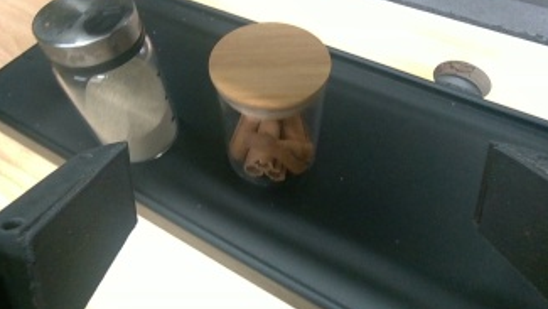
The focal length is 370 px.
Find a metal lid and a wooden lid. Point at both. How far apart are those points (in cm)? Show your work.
Metal lid: at (86, 26), depth ≈ 18.4 cm
Wooden lid: at (270, 100), depth ≈ 18.0 cm
Difference in the image plane ≈ 10.0 cm
Depth difference = 18.4 − 18.0 = 0.4 cm
Straight-line distance = √(difference in the image plane² + depth difference²) = √(10.0² + 0.4²) = 10.0 cm
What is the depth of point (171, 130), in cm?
25.8
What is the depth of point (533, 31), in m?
1.30
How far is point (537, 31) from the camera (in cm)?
130.0
